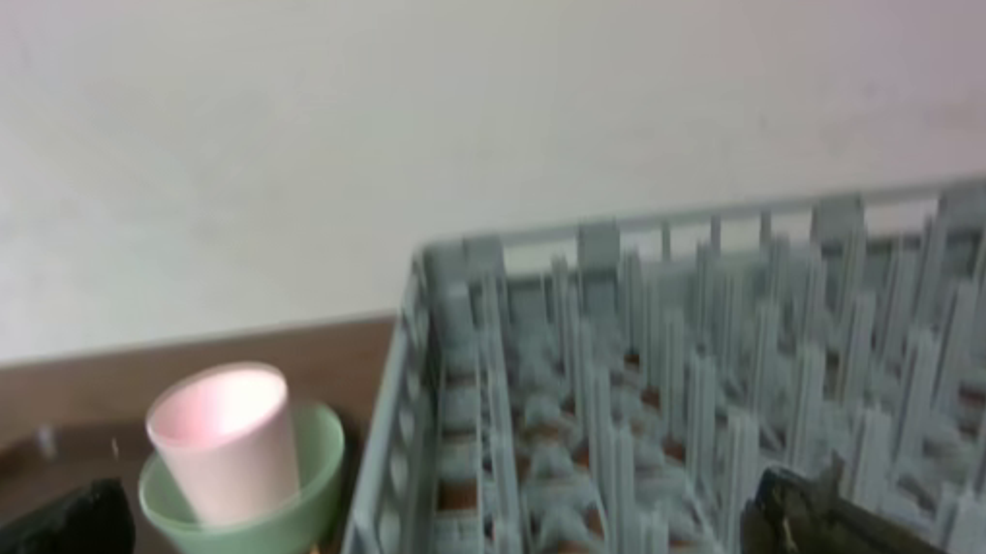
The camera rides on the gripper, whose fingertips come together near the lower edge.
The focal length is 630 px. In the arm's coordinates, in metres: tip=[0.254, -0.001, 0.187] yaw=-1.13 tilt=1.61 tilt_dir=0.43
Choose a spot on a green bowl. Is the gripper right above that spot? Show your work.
Green bowl: pixel (250, 549)
Where the gripper would land: below the picture
Error right in the picture ≈ -0.122 m
Error up in the picture ≈ 0.177 m
Picture right, in the arm's axes = (cos(yaw), sin(yaw)) = (cos(-1.13), sin(-1.13)) = (0.427, -0.904)
Picture up, in the arm's axes = (-sin(yaw), cos(yaw)) = (0.904, 0.427)
Move = error right * picture right + error up * picture up = -0.122 * (0.427, -0.904) + 0.177 * (0.904, 0.427) = (0.108, 0.186) m
Target = tip + move = (0.254, -0.001) + (0.108, 0.186) = (0.362, 0.185) m
Distance to move = sqrt(0.108^2 + 0.186^2) = 0.215 m
Lined up (within 0.02 m)? 0.215 >= 0.02, so no
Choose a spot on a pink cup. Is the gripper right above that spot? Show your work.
Pink cup: pixel (221, 475)
Where the gripper would land: below the picture
Error right in the picture ≈ -0.128 m
Error up in the picture ≈ 0.188 m
Picture right, in the arm's axes = (cos(yaw), sin(yaw)) = (cos(-1.13), sin(-1.13)) = (0.427, -0.904)
Picture up, in the arm's axes = (-sin(yaw), cos(yaw)) = (0.904, 0.427)
Move = error right * picture right + error up * picture up = -0.128 * (0.427, -0.904) + 0.188 * (0.904, 0.427) = (0.115, 0.196) m
Target = tip + move = (0.254, -0.001) + (0.115, 0.196) = (0.369, 0.195) m
Distance to move = sqrt(0.115^2 + 0.196^2) = 0.227 m
Lined up (within 0.02 m)? 0.227 >= 0.02, so no
